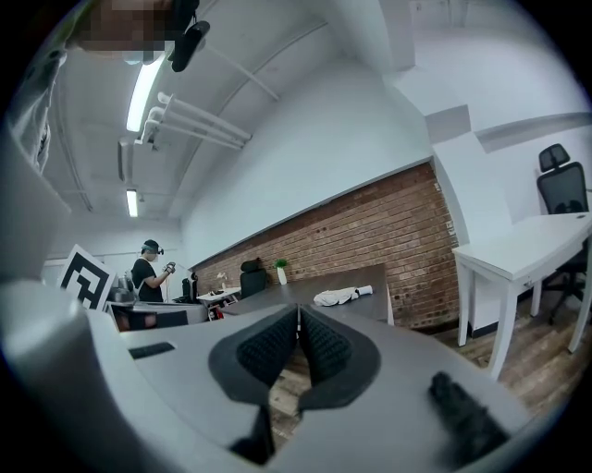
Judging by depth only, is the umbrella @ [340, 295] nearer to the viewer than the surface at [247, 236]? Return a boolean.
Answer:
true
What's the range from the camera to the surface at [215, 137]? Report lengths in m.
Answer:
1.679 m, roughly.
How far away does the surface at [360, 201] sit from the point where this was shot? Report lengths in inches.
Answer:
About 45.8 in.
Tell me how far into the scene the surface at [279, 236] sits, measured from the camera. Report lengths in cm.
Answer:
It's 168.1 cm away.
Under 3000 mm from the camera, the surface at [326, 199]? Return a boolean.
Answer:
true
